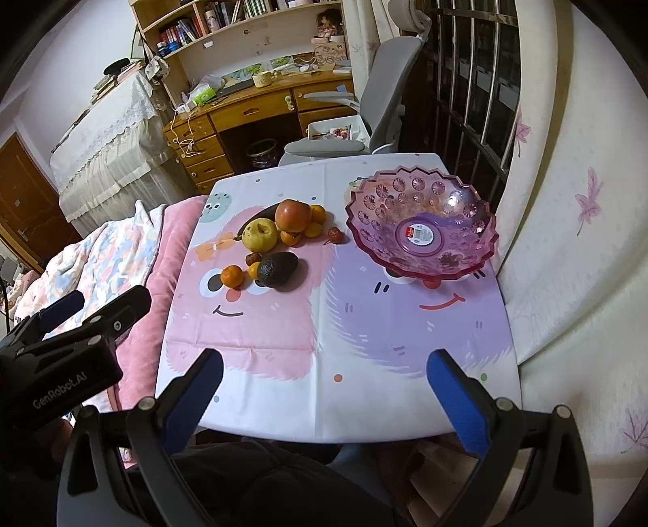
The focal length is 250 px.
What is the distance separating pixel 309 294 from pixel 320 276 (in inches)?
1.59

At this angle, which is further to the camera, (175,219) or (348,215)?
(175,219)

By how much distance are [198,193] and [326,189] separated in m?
1.452

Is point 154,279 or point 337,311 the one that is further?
point 154,279

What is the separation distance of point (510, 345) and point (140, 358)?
900 mm

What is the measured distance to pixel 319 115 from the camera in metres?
1.133

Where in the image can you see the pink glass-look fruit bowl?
(421, 231)

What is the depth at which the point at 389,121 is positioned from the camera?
2.093ft

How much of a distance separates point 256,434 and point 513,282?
0.484 m

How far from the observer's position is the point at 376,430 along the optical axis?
0.303 meters

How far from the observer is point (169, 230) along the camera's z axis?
0.811m

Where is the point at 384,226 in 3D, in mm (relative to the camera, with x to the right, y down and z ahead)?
(115, -102, 463)

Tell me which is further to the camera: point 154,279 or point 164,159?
point 164,159

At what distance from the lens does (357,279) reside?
0.429 metres

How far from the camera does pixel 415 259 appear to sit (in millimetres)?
422

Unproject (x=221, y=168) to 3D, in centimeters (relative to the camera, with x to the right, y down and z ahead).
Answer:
(-67.6, -72.4, 140.2)

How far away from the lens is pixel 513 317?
32.2cm

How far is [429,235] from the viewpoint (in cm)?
44.6
